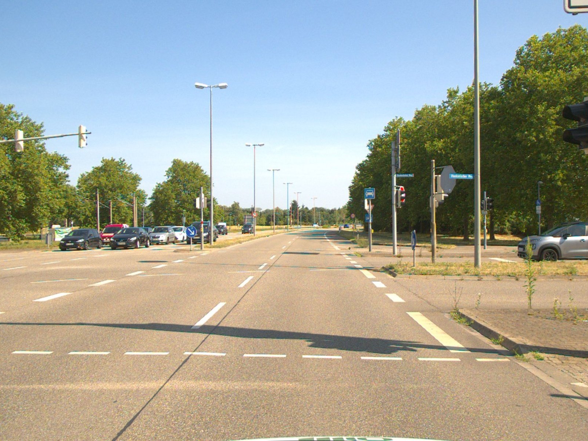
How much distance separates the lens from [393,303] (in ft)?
39.1

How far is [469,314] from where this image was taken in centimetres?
991

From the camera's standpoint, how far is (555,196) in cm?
4415

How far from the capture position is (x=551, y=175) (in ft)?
139

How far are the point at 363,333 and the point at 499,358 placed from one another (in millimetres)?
2155

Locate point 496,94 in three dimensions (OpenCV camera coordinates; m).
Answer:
(16.73, -9.92, 48.42)

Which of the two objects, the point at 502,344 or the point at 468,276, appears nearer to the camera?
the point at 502,344

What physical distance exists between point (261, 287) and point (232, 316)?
4616 mm

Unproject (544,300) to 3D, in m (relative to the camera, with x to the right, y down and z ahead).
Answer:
(5.23, 1.60, 12.24)

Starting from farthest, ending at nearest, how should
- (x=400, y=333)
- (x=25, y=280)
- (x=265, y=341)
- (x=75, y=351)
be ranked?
(x=25, y=280), (x=400, y=333), (x=265, y=341), (x=75, y=351)

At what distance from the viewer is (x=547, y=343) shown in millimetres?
7443

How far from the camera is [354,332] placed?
874cm

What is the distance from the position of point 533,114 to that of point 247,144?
114ft

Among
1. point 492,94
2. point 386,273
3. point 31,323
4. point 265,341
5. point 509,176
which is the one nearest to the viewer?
point 265,341

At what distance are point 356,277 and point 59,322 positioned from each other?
989 centimetres

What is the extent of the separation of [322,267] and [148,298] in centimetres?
1009

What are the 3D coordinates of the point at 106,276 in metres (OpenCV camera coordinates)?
(-5.47, 1.57, 17.52)

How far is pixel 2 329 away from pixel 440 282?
11068mm

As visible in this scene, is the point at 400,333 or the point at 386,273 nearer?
the point at 400,333

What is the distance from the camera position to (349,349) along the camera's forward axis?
24.8 feet

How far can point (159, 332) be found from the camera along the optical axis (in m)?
8.61

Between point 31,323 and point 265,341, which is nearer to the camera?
point 265,341

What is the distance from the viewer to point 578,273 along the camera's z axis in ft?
55.6
